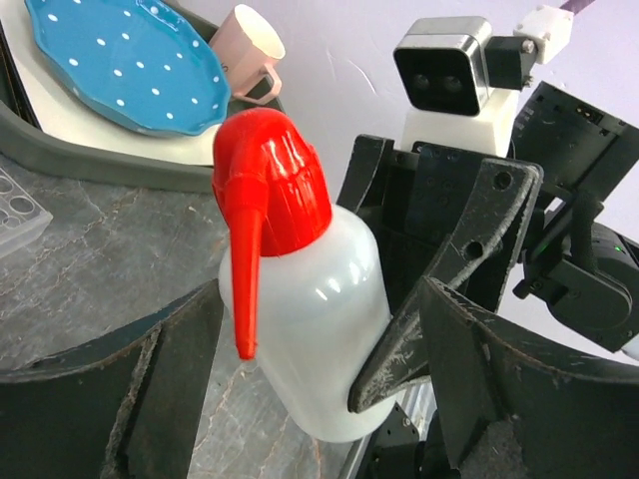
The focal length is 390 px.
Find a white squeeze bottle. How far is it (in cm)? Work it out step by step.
Pixel: (301, 269)
Edges: (220, 290), (379, 260)
Apparent size = sqrt((379 - 220)^2 + (290 - 260)^2) = 162 px
Real size: about 5.5 cm
Distance = focal length * real size / apparent size = 390 * 5.5 / 162 = 13.2 cm
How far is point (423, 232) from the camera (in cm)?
19.4
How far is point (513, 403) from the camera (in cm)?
7.5
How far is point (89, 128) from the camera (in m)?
0.342
